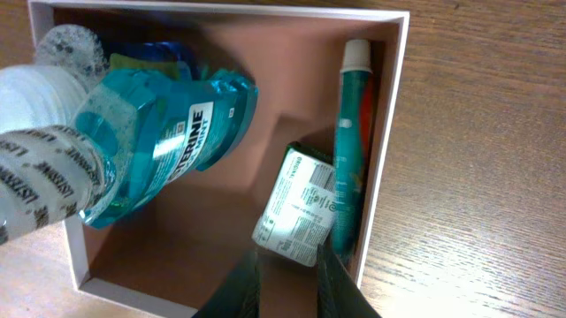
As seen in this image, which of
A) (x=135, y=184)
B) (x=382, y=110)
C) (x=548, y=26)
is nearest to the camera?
(x=135, y=184)

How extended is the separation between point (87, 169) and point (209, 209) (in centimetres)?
17.4

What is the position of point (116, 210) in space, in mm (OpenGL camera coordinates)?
(-73, -23, -127)

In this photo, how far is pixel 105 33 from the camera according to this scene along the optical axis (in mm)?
176

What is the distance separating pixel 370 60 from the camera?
189mm

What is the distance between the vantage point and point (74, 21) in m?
0.164

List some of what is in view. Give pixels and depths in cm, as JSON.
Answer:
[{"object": "teal toothpaste tube", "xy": [351, 151], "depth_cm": 18.0}, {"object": "blue mouthwash bottle", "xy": [168, 140], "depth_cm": 12.5}, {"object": "small green-and-white carton", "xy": [296, 208], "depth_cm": 21.5}]

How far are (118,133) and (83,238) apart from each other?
14.2 centimetres

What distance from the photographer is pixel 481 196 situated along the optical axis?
0.680ft

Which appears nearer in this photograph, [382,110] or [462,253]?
[382,110]

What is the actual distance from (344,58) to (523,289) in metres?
0.221

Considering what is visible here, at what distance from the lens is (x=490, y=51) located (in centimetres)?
18.4

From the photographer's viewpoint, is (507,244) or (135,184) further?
(507,244)

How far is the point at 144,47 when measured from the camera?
18.6 centimetres

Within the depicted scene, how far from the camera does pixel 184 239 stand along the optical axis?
275 millimetres

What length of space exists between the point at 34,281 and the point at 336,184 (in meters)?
0.420

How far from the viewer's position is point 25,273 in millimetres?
366

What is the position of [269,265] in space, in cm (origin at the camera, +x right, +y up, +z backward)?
(-1.0, -9.6, -25.5)
